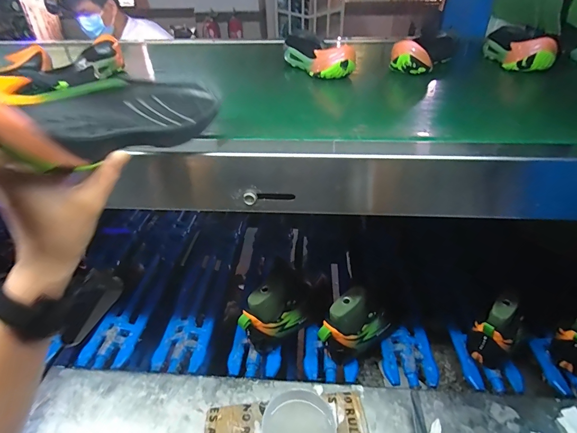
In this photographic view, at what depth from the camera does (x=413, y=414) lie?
0.504m

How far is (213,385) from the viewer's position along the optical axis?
0.567 meters

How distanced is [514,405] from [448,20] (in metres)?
1.065

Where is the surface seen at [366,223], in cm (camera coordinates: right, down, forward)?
(20.0, 1.7, 88.4)

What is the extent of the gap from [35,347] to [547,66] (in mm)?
858

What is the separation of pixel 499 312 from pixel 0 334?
25.75 inches

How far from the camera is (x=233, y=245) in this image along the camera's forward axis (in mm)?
915

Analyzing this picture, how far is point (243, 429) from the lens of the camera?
503 mm

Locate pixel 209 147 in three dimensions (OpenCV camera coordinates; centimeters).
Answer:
(-9.2, -8.1, 40.4)

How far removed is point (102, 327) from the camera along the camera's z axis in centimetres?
71.2

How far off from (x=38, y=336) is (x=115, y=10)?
64.20 inches

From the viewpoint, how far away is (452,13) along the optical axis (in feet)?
3.487

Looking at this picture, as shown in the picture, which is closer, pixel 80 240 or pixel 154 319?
pixel 80 240

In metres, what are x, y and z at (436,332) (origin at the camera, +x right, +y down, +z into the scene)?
(0.347, 0.272, 0.803)

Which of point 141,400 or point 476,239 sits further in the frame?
point 476,239

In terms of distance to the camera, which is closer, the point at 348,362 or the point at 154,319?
the point at 348,362

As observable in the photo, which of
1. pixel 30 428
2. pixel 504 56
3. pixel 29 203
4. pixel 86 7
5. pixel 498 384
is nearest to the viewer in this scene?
pixel 29 203

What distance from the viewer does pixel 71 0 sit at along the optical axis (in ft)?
4.523

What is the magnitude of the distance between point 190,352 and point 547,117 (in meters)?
0.855

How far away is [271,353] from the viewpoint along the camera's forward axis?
649 millimetres

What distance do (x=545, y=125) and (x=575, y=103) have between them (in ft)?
0.191

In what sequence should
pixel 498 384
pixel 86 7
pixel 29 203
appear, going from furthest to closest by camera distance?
1. pixel 86 7
2. pixel 498 384
3. pixel 29 203

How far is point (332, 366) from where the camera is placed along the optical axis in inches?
24.44
